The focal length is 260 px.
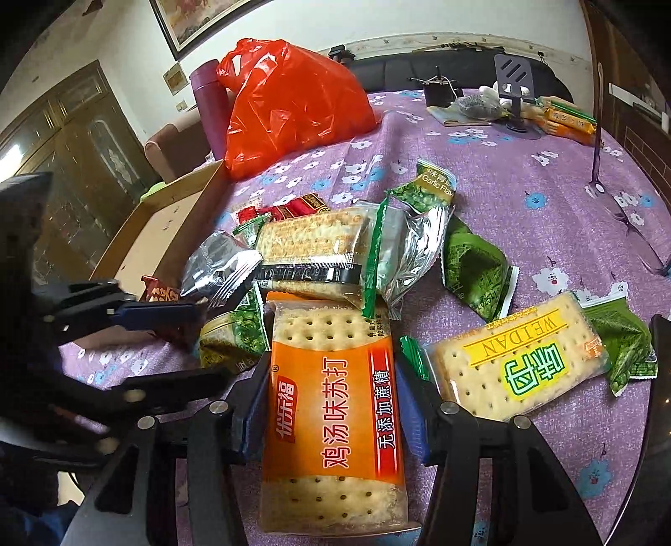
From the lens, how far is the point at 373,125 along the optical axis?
0.328 m

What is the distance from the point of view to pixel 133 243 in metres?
0.351

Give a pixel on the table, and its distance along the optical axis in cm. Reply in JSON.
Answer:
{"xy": [524, 168], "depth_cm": 18.8}

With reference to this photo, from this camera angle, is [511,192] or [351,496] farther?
[511,192]

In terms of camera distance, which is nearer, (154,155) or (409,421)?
(409,421)

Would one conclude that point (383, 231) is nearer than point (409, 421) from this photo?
No

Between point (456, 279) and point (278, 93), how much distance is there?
0.333 meters

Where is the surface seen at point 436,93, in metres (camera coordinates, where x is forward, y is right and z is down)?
(0.335, 0.189, -0.354)

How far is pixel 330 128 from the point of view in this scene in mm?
310

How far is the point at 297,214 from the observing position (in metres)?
0.210

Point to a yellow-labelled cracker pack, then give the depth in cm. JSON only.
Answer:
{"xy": [520, 361], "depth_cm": 8.7}

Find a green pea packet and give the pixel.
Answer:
[625, 340]

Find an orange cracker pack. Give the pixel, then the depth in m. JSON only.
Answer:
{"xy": [334, 416], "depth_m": 0.092}

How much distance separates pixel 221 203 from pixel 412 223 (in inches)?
11.10

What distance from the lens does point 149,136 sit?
2.175 meters

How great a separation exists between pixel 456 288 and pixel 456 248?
2.2 cm

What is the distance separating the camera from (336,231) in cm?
13.1

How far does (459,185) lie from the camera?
19.9 centimetres

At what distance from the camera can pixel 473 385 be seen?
90mm

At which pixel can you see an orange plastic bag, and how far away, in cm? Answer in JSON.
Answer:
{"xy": [289, 114], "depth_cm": 29.7}

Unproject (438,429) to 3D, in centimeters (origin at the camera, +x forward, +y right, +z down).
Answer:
(6.8, 3.4, 4.4)

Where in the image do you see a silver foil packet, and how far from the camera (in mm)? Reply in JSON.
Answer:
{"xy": [218, 269], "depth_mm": 174}

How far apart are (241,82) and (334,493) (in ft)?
1.634
